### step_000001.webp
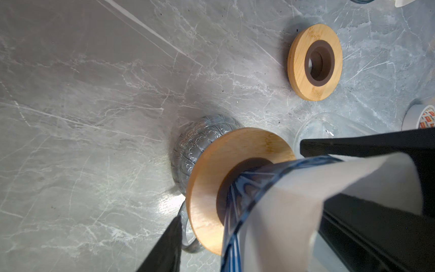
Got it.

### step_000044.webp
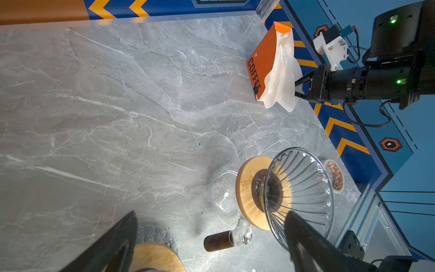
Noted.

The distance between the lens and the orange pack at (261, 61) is 40.9 cm.
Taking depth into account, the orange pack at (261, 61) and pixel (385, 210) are 66.9 cm apart.
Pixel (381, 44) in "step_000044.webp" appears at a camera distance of 24.3 cm.
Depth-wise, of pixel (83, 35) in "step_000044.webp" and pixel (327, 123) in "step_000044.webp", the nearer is pixel (83, 35) in "step_000044.webp".
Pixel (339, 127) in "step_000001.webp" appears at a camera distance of 31.9 cm.
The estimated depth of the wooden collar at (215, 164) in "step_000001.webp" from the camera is 12.0 cm.
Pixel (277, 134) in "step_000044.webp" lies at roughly 44.5 cm from the camera.
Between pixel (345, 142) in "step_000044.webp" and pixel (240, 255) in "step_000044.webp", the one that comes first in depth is pixel (240, 255) in "step_000044.webp".
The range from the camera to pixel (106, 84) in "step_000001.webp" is 18.0 cm.
